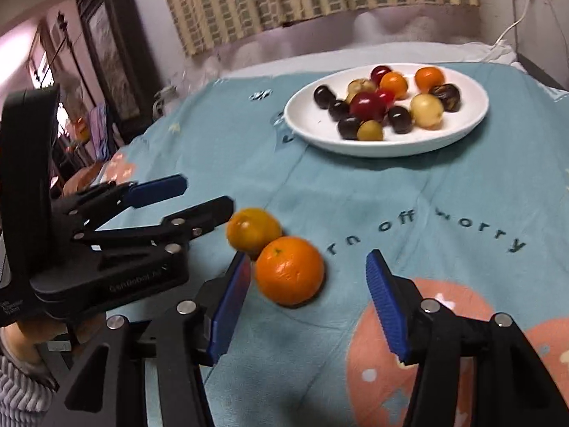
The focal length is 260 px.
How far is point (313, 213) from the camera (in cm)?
21.8
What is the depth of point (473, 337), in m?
0.06
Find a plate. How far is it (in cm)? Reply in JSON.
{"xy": [312, 123], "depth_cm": 32.9}
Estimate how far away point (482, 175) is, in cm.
19.0
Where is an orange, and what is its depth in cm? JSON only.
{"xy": [288, 268], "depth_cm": 14.7}
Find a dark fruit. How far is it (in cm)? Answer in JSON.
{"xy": [399, 117], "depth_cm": 25.6}
